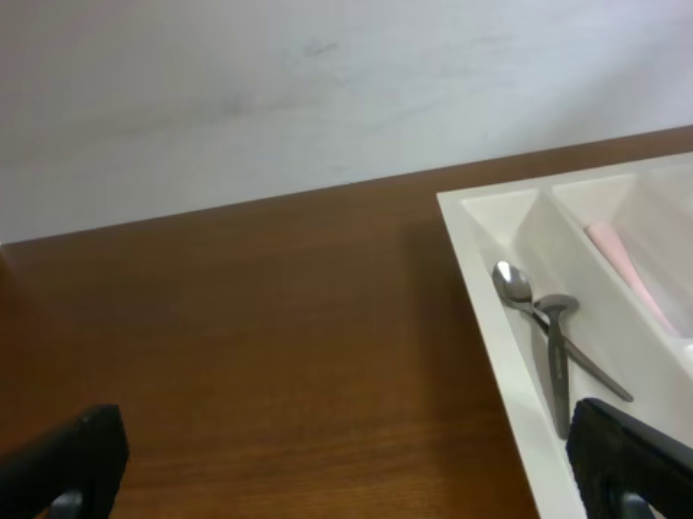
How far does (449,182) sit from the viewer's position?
0.565 meters

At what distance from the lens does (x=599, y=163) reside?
1.756 feet

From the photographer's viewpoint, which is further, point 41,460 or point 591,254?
point 591,254

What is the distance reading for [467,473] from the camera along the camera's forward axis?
0.839 feet

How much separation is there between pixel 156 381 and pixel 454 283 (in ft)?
0.833

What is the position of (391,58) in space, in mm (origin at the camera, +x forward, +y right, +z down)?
(545, 53, -235)

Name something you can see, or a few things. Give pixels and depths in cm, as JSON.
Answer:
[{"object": "container", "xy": [477, 286], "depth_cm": 31.8}]

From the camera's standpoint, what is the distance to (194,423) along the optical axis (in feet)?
1.065

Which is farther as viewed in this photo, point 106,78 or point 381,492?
point 106,78

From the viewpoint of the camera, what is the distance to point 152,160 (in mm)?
601

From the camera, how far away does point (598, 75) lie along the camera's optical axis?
551 mm

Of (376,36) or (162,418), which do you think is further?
(376,36)

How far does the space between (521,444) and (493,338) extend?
0.249 ft

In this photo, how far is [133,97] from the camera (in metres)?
0.564

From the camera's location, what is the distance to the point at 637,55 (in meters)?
0.538

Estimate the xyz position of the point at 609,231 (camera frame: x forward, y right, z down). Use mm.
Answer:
(407, 232, -25)

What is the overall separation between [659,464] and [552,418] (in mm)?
227

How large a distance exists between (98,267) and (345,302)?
0.323 metres
